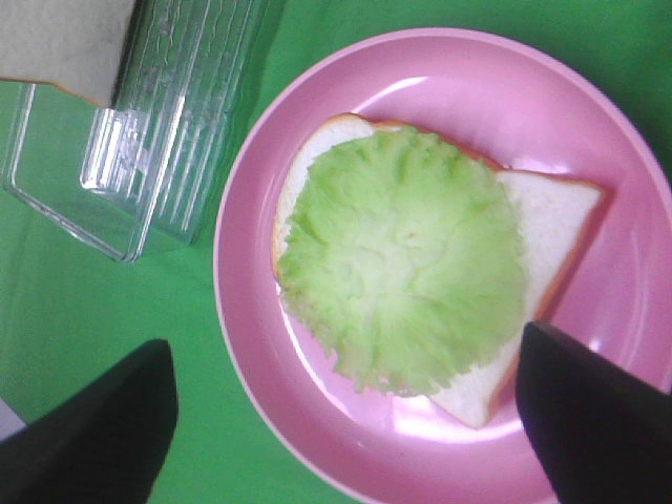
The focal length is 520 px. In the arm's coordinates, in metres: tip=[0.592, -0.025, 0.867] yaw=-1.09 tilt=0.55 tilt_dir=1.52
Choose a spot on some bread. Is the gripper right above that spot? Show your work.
Bread: at (553, 207)
Going straight down, the gripper lands at: (449, 288)
Error right in the image ~ 0.038 m
Error up in the image ~ 0.033 m
Image right, in the arm's axes = (cos(yaw), sin(yaw)) = (cos(-1.09), sin(-1.09)) = (0.462, -0.887)
Image up, in the arm's axes = (-sin(yaw), cos(yaw)) = (0.887, 0.462)
Move = error right * image right + error up * image up = 0.038 * (0.462, -0.887) + 0.033 * (0.887, 0.462) = (0.047, -0.018) m
Target = tip + move = (0.592, -0.025) + (0.047, -0.018) = (0.639, -0.043) m
Length of the move = sqrt(0.047**2 + (-0.018)**2) = 0.050 m
Lined up (within 0.02 m)? 0.050 >= 0.02, so no
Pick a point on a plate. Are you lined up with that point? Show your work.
Plate: at (479, 88)
Going straight down, the gripper lands at: (449, 288)
Error right in the image ~ 0.004 m
Error up in the image ~ 0.083 m
Image right, in the arm's axes = (cos(yaw), sin(yaw)) = (cos(-1.09), sin(-1.09)) = (0.462, -0.887)
Image up, in the arm's axes = (-sin(yaw), cos(yaw)) = (0.887, 0.462)
Move = error right * image right + error up * image up = 0.004 * (0.462, -0.887) + 0.083 * (0.887, 0.462) = (0.075, 0.035) m
Target = tip + move = (0.592, -0.025) + (0.075, 0.035) = (0.667, 0.010) m
Length of the move = sqrt(0.075**2 + 0.035**2) = 0.083 m
Lined up (within 0.02 m)? 0.083 >= 0.02, so no
